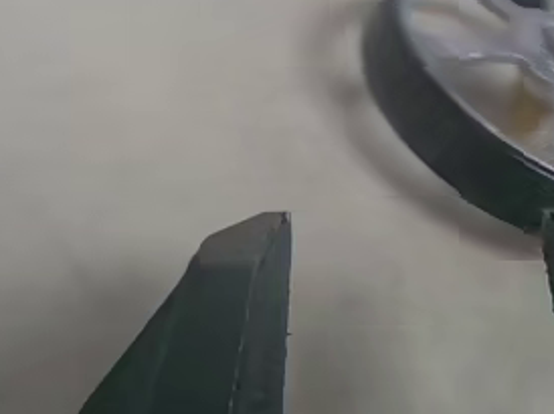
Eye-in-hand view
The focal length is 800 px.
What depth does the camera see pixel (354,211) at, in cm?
15.7cm
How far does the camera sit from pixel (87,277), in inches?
5.0in
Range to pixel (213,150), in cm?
15.4cm
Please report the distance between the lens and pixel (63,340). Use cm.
12.0cm
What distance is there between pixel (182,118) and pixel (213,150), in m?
0.009m
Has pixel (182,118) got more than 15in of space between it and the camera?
no
